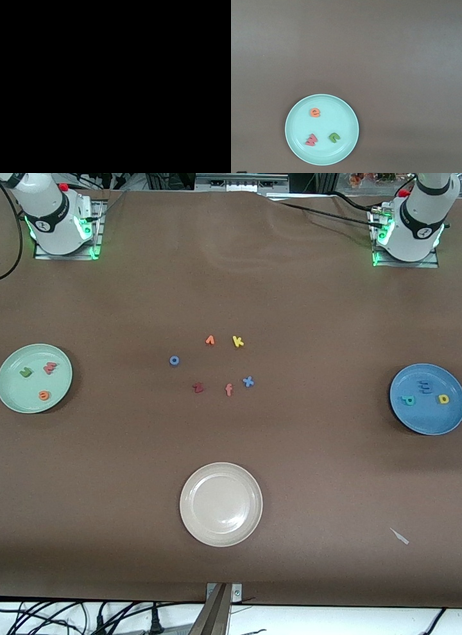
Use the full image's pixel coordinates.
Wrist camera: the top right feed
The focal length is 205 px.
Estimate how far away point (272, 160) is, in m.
0.590
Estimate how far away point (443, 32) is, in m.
0.523
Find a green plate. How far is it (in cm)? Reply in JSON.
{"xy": [321, 102], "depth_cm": 55.4}
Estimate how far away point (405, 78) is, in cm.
54.4
